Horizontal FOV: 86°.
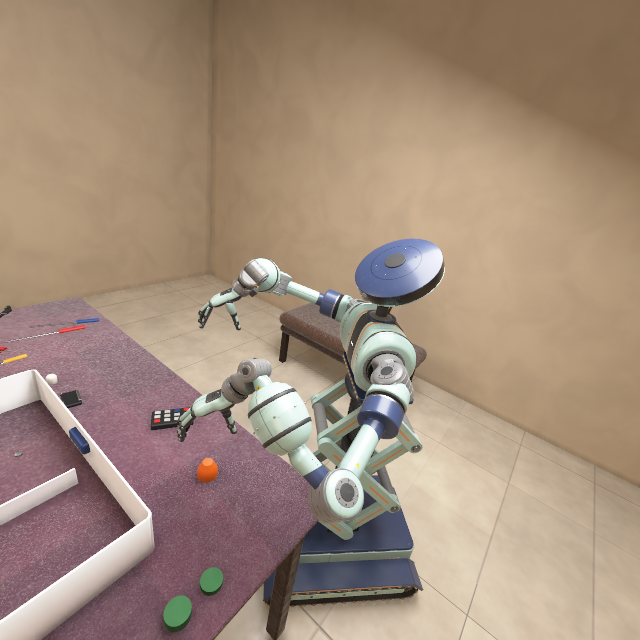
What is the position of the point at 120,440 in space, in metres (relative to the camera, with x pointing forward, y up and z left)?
(1.051, -0.370, 0.613)

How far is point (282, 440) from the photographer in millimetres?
682

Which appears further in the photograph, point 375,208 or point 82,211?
point 82,211

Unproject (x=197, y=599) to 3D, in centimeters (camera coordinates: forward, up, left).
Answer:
(72.1, -58.9, 25.8)

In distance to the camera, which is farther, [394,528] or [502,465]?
[502,465]

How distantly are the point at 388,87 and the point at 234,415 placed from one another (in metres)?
2.633

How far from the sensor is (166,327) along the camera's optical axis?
316.7 centimetres

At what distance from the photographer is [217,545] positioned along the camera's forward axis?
823 millimetres

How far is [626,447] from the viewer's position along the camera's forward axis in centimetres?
224.3

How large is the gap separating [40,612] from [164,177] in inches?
150.42

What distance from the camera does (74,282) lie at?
10.941 feet

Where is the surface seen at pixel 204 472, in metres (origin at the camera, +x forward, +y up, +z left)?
(0.958, -0.427, 0.323)

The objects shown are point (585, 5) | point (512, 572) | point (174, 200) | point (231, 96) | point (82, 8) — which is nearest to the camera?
point (512, 572)

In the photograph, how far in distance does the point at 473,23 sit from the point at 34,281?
3957mm

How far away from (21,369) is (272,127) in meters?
2.970

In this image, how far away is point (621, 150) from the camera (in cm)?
190.3

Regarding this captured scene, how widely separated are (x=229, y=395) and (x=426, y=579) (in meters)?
1.443

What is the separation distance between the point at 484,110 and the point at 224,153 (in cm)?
269.7

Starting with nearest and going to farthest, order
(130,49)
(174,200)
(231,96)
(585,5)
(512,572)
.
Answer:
(512,572) → (585,5) → (130,49) → (231,96) → (174,200)

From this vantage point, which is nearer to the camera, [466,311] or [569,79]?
[569,79]

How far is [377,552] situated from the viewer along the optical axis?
1433 millimetres

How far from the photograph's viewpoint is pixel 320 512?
68.1cm

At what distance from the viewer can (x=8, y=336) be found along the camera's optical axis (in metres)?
1.434
